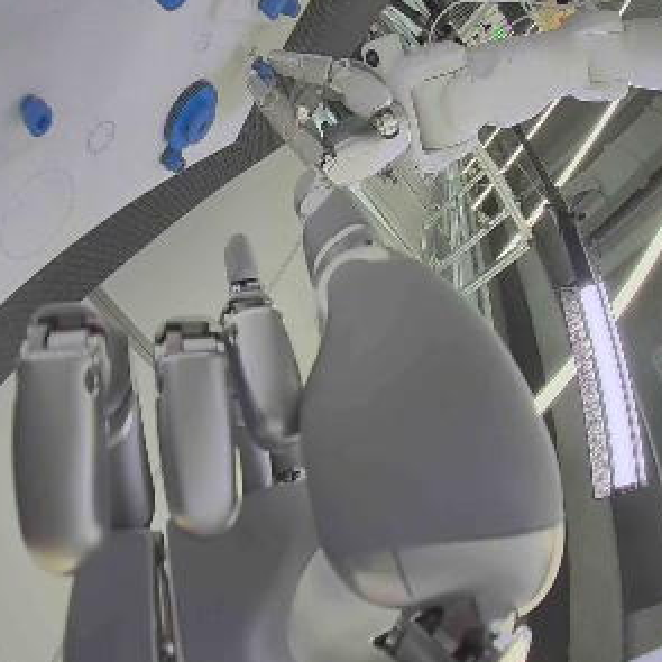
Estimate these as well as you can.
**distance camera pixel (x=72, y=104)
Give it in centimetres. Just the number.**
11.4

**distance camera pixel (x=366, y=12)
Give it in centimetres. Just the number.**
46.0

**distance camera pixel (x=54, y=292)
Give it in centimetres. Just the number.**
21.4

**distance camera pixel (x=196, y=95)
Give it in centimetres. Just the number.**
21.6

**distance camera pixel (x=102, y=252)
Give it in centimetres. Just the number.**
26.2

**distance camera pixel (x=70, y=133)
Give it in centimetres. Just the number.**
12.7

